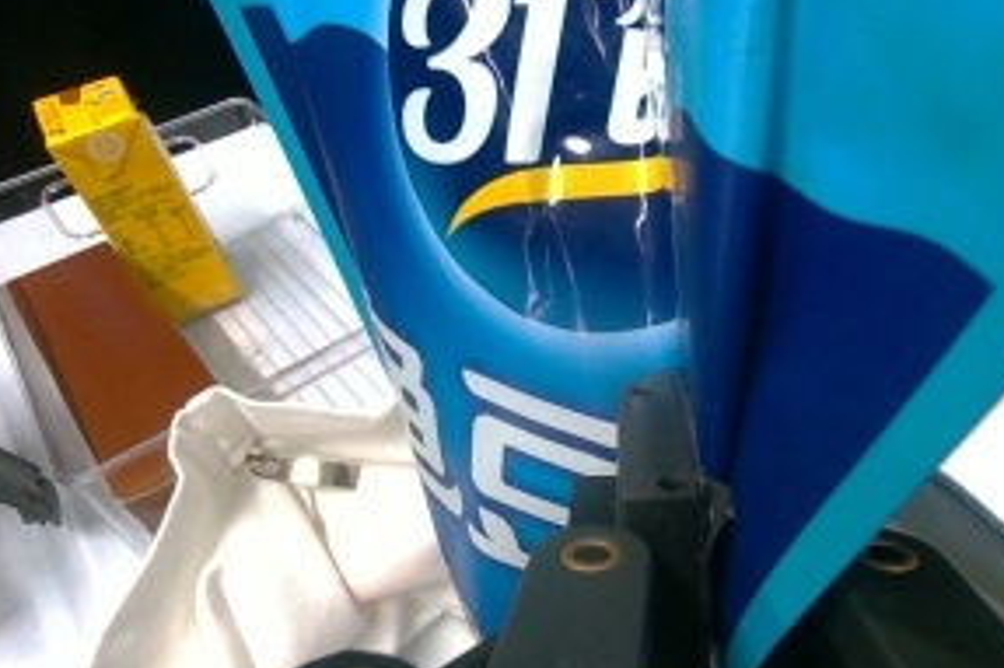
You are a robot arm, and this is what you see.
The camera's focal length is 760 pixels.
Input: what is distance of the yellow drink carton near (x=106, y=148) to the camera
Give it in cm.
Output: 35.0
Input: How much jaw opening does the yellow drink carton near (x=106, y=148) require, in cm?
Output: 4.3
